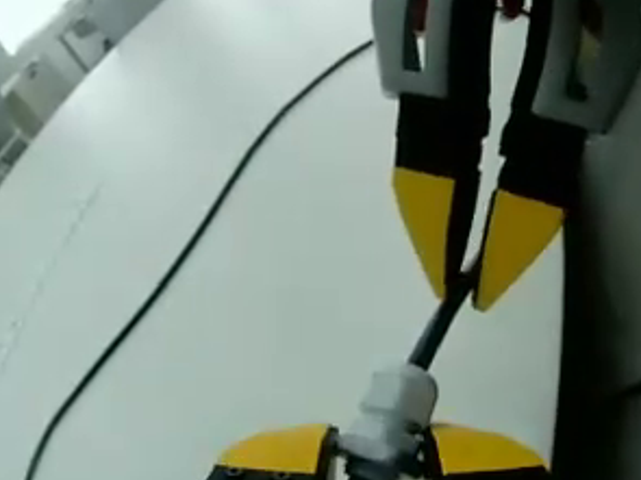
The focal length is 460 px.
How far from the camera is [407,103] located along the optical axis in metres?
0.13

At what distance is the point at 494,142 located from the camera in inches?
12.40

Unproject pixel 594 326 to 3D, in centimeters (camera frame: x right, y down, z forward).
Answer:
(14.4, 4.8, 21.2)

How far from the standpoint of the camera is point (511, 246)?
0.12 metres

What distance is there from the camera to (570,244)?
0.25m

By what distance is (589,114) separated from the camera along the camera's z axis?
0.314 ft

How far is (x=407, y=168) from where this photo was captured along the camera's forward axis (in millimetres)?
133

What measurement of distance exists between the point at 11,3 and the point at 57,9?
54.2 centimetres

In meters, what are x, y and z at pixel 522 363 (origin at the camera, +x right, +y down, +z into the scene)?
(0.103, 0.066, 0.216)

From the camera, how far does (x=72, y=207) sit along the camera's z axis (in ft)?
1.94

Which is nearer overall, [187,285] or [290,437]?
[290,437]

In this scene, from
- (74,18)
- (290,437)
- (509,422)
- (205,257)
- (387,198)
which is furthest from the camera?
(74,18)

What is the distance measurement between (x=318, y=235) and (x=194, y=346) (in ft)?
0.41

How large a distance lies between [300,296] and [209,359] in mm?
81

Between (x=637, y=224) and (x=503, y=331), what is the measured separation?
0.10 metres

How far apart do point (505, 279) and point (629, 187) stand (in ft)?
0.52

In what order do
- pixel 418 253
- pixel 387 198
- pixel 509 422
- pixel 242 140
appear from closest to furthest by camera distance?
pixel 418 253 < pixel 509 422 < pixel 387 198 < pixel 242 140

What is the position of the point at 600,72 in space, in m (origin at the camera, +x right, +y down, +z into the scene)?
(0.066, -0.040, 0.090)

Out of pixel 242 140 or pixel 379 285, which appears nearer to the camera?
pixel 379 285

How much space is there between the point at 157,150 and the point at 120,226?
124mm

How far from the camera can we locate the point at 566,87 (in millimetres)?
97

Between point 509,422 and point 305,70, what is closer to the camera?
point 509,422

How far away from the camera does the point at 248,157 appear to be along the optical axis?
0.45m
